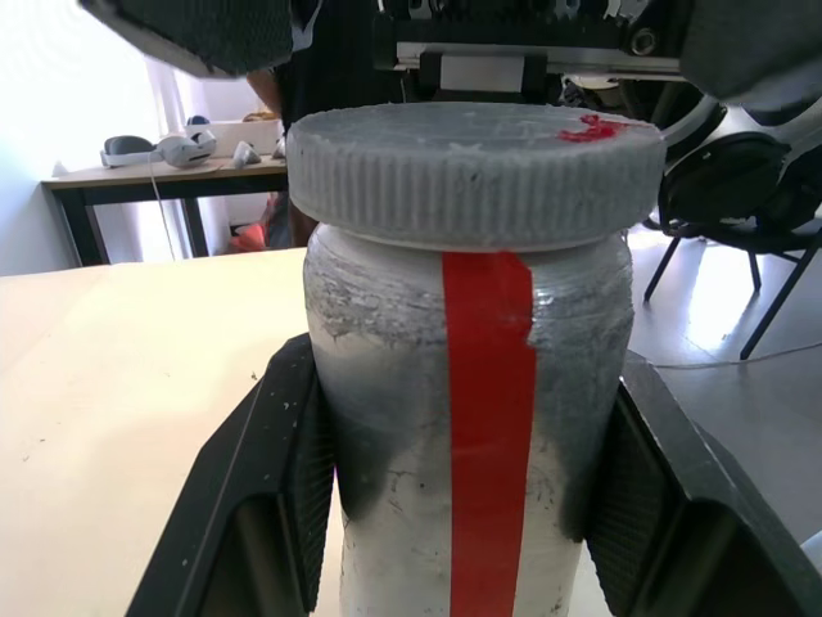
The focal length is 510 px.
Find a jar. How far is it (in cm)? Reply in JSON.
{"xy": [469, 257], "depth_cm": 5.7}
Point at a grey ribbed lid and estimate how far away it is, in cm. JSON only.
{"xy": [466, 176], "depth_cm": 5.3}
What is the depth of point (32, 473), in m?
0.26
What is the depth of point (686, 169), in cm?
27.8
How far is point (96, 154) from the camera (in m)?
1.13
